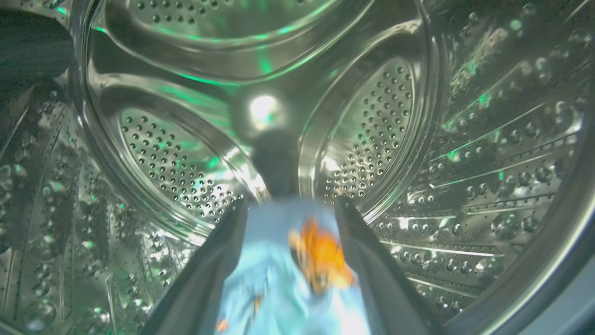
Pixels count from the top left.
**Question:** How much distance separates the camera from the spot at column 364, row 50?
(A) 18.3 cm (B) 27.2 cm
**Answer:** B

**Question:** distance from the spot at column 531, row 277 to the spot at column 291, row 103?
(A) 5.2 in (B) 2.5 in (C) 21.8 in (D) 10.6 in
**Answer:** D

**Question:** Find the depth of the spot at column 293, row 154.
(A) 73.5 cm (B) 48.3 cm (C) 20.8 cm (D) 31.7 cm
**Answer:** D

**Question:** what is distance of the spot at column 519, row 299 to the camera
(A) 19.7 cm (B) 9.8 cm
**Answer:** B

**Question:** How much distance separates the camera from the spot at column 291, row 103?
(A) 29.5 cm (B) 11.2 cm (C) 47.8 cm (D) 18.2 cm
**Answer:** A

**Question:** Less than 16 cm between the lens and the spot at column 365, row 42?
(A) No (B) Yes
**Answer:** A

